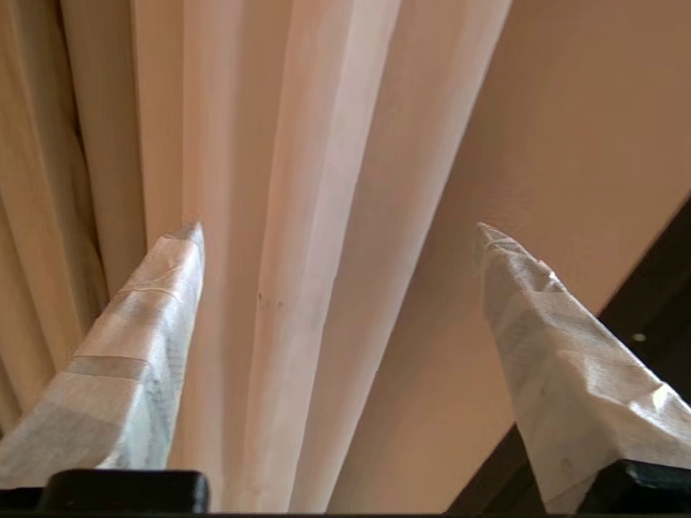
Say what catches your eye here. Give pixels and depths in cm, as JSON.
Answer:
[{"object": "curtains", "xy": [269, 179], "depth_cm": 29.2}]

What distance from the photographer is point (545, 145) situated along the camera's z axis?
320 millimetres

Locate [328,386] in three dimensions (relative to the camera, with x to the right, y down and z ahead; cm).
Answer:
(-1.4, 10.9, 40.3)

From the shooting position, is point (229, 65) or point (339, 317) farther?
point (339, 317)

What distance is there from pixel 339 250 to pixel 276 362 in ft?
0.34

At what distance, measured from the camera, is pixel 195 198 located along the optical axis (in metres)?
0.30

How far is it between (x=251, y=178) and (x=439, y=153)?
11.6 cm

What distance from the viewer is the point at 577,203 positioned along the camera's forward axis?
12.74 inches

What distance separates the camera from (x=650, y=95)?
0.28m

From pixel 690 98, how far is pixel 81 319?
1.625 feet

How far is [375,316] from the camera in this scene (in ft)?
1.19

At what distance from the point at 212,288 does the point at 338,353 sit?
0.11 metres

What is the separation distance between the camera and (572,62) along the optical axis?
0.964 feet

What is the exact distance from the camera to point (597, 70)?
28.9 centimetres

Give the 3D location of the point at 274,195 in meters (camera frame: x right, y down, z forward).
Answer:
(-0.043, -0.039, 0.290)

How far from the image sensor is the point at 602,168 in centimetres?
30.8
